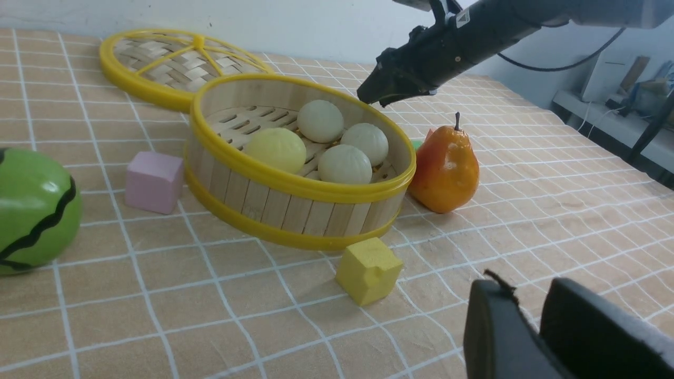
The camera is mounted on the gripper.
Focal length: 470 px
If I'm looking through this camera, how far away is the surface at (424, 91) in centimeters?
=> Estimated at 51.6 cm.
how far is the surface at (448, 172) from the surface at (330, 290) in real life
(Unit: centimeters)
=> 19.5 cm or so.
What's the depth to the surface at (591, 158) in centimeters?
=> It's 85.2 cm away.
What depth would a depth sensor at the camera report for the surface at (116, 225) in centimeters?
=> I'd estimate 36.0 cm.
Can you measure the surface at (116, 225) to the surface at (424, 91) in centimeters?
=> They're about 33.2 cm apart.
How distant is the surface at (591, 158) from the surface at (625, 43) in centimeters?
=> I'd say 60.3 cm.
